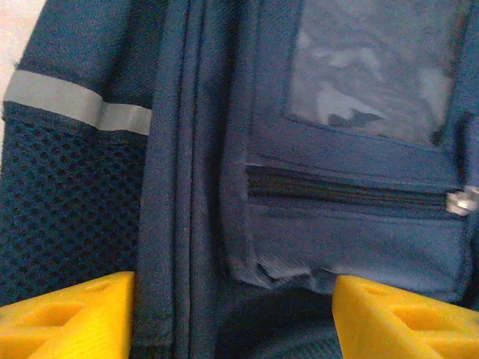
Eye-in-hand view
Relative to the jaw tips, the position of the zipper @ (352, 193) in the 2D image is higher.
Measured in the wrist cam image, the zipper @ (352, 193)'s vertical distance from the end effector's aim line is 21 millimeters up.
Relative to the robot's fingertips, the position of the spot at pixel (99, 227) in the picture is higher.
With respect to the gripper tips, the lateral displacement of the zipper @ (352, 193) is 42 millimeters right.
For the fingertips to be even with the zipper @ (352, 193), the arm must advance 27 millimeters.
